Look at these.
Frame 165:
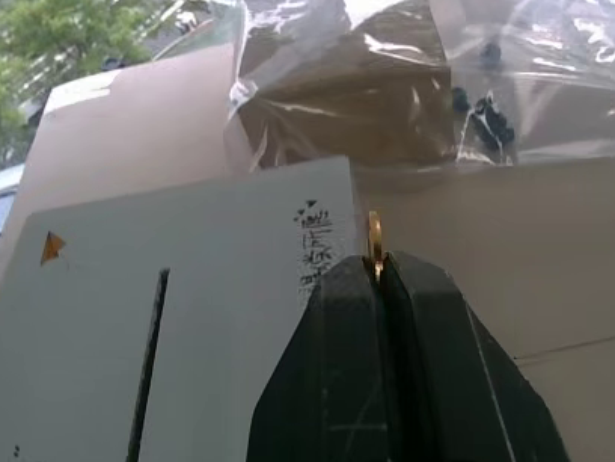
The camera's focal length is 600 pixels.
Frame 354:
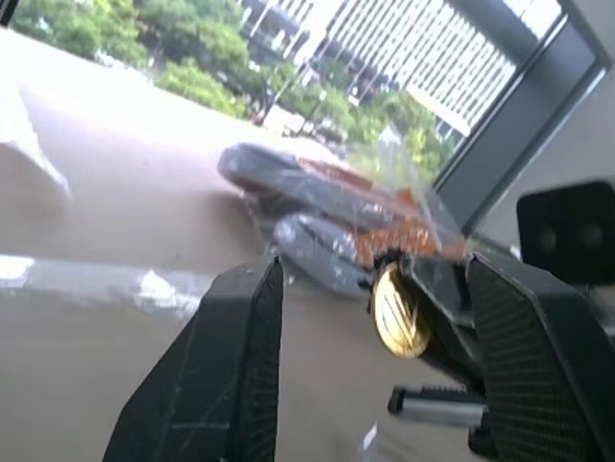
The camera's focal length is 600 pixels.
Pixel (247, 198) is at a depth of fifty-six centimetres.
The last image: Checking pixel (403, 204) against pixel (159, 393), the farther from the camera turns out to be pixel (403, 204).
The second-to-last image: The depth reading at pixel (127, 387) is sixteen centimetres.
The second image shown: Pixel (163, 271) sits thirty-nine centimetres from the camera.
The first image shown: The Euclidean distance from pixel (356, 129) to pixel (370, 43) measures five centimetres.
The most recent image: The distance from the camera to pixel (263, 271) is nine centimetres.
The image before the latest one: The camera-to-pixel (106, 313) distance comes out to eighteen centimetres.
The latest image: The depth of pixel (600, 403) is six centimetres.
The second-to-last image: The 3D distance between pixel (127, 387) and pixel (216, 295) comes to three centimetres.
